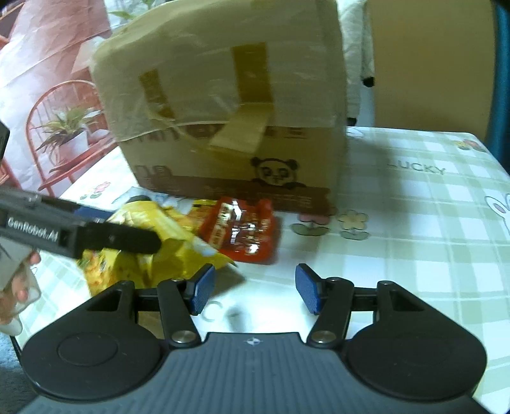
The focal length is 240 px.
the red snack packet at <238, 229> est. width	7 cm
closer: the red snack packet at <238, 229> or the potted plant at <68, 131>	The red snack packet
